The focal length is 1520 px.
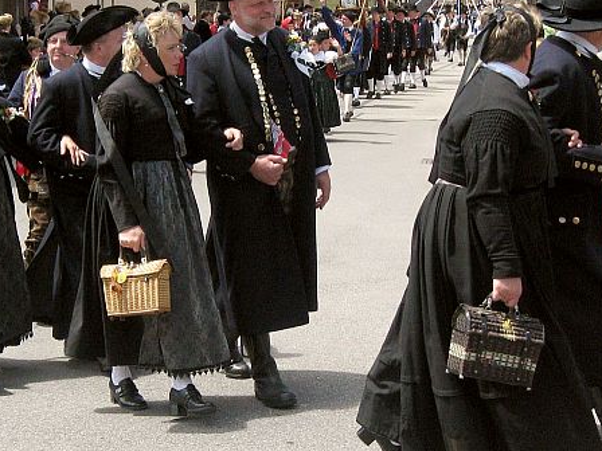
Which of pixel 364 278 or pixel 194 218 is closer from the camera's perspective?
pixel 194 218

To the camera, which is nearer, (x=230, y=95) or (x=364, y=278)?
(x=230, y=95)

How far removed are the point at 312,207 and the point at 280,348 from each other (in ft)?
4.64

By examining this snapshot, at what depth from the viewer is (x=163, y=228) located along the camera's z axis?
262 inches

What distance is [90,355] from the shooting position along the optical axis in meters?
7.16

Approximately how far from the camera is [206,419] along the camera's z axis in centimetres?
687

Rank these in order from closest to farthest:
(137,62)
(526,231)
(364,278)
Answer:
(526,231), (137,62), (364,278)

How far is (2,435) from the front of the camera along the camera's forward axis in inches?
260

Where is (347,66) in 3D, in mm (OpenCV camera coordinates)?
(655, -2248, 21424)

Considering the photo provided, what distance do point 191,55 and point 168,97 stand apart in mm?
270

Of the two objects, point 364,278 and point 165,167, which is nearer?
point 165,167

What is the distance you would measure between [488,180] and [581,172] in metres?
0.68

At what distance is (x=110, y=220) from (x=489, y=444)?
2.17 m

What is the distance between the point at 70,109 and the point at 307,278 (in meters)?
1.51

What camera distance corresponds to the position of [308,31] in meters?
28.3

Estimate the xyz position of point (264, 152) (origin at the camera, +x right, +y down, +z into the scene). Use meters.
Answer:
(-0.17, -0.33, 6.90)

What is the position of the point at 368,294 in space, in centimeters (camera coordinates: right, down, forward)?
(44, 45, 987)

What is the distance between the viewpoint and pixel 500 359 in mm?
5302

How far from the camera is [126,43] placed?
6.75 m

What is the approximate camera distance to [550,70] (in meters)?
5.94

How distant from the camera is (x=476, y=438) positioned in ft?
17.9

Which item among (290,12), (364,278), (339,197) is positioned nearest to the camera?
(364,278)

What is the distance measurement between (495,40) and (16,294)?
3.21 m
